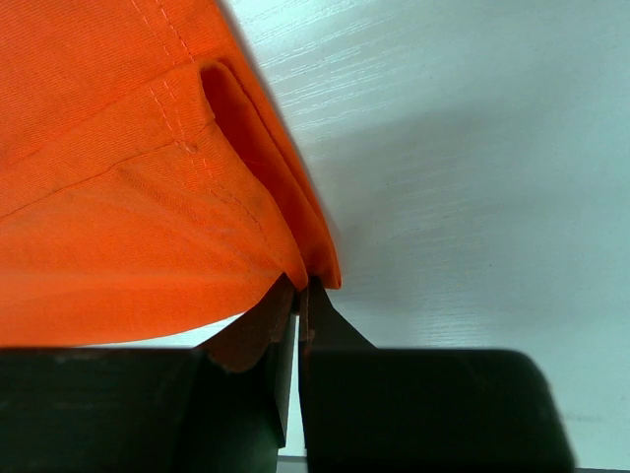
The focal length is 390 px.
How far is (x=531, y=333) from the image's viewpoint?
0.15 metres

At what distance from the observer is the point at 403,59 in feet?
0.31

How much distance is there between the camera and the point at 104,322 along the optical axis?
0.616 feet

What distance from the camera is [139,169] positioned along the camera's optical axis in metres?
0.13

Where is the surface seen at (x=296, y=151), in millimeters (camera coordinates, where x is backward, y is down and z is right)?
(-113, -27, -5)

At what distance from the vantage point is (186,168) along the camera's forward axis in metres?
0.12

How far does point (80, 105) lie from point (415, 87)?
101 mm

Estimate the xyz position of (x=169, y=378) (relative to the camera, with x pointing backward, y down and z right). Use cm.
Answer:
(-3.4, 1.2, -1.3)

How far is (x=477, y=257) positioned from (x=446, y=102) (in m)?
0.06

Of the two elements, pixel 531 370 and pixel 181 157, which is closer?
pixel 531 370

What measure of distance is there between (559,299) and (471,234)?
0.05 m

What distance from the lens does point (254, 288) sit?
148 mm

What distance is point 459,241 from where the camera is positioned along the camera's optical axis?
12.9 centimetres

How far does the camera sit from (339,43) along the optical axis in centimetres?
9.5

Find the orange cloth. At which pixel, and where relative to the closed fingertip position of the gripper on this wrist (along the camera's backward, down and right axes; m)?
[119, 177], offset (0.020, -0.038, -0.060)

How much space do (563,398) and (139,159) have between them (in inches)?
8.18

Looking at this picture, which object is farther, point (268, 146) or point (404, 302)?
point (404, 302)
